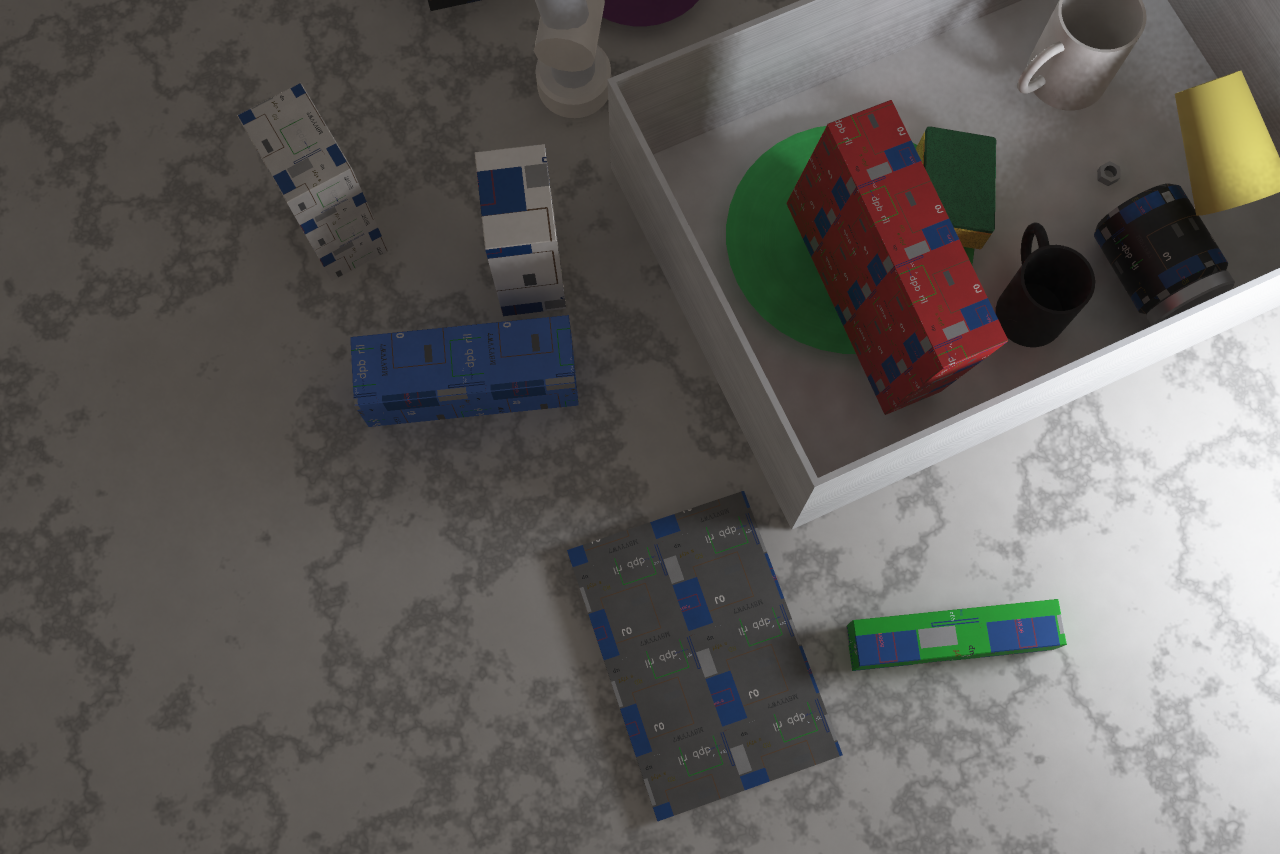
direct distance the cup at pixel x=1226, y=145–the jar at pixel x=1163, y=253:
0.3 ft
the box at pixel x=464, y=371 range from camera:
4.0 ft
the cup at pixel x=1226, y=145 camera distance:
3.9 ft
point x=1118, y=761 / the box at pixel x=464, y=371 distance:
2.2 ft
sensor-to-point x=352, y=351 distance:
4.0 ft
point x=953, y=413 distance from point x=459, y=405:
1.5 ft
